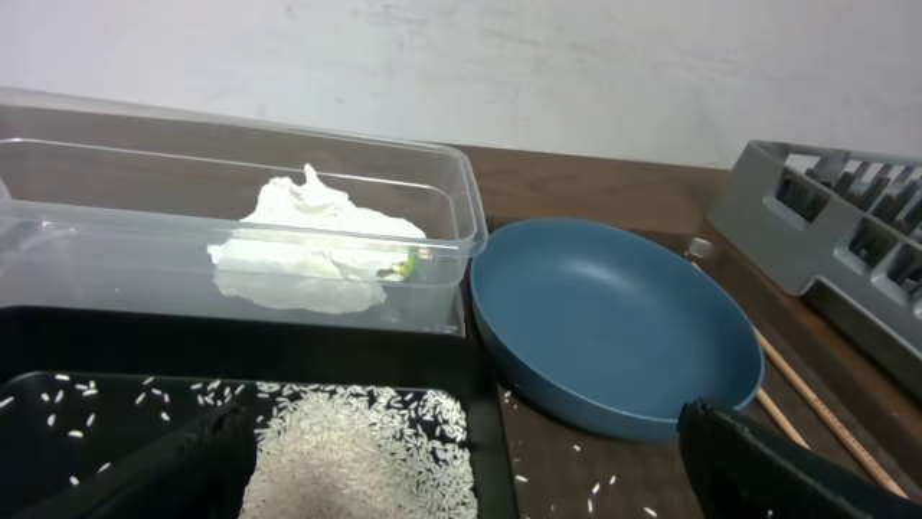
The black tray at x=117, y=346 is on the left or the right of the end effector?
a) right
b) left

b

